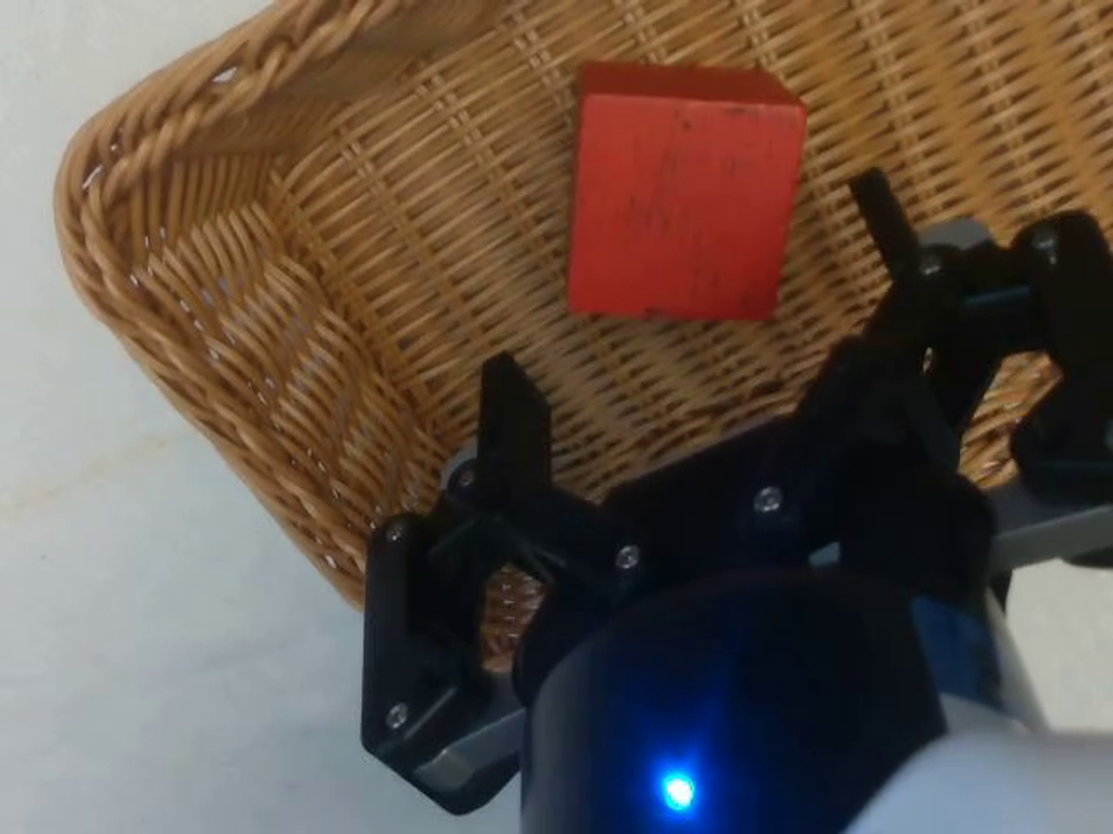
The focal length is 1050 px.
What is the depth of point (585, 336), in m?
0.31
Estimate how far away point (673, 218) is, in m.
0.25
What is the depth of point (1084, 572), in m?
0.37
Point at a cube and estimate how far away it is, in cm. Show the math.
Position in the image: (687, 193)
Edge pixels: (681, 319), (694, 66)
Size in the image = √((694 − 681)² + (319 − 66)²) = 253 px
Physical size ≈ 6.4 cm
Distance from the camera = focal length × physical size / size in the image = 1050 × 6.4 / 253 = 26.6 cm
